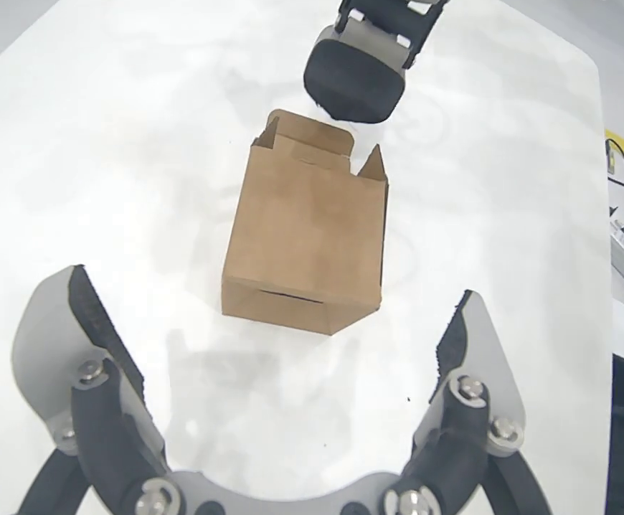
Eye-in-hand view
As seen in the photo, which lies farther from the camera: the carton located at (308,237) or the point at (615,254)?
In this photo, of the carton located at (308,237) and the point at (615,254), the more distant one is the point at (615,254).
which one is more distant the point at (237,82) or the point at (260,406)
Of the point at (237,82) and the point at (260,406), the one farther from the camera is the point at (237,82).
Less than 480 mm from the camera: is that where the point at (206,35) is?
yes
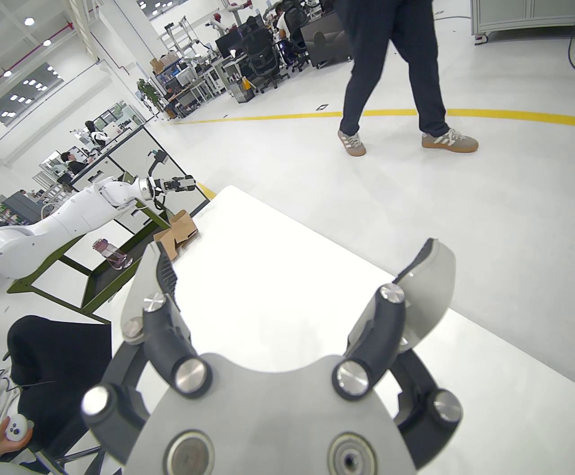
As seen in the photo, which lies farther from the camera: the green-framed side stand located at (103,283) or the point at (160,228)?
In this photo, of the green-framed side stand located at (103,283) and the point at (160,228), the more distant one is the point at (160,228).
which one is more distant the carton located at (177,229) or the point at (285,189)
Of the carton located at (177,229) and the point at (285,189), the one farther from the camera is the point at (285,189).
Less than 5000 mm from the camera: is that where the point at (344,78) is?
yes
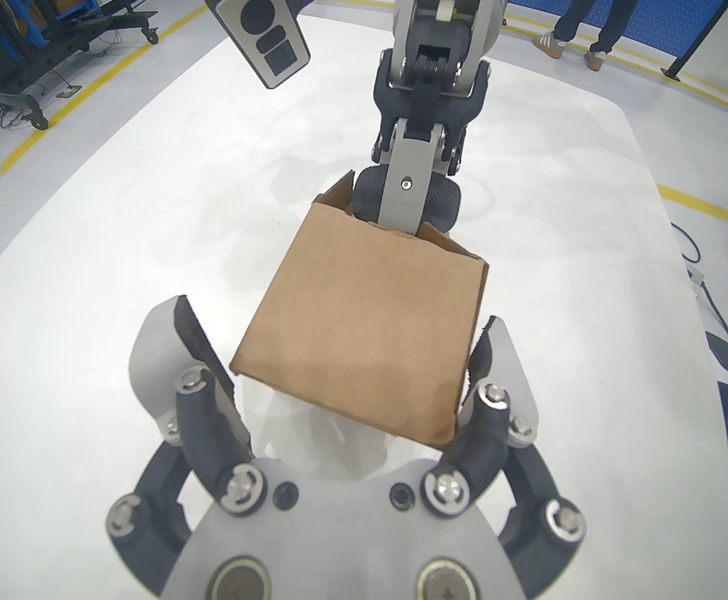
As seen in the photo, which lies farther from the camera: the point at (57,306) or the carton located at (364,323)?
In this photo, of the point at (57,306) and the carton located at (364,323), the more distant one is the point at (57,306).
which one is more distant the point at (268,150) or the point at (468,105)
Of the point at (268,150) and the point at (468,105), the one farther from the camera is the point at (268,150).
Less than 100 mm from the camera: is that where the point at (487,417) is?
yes
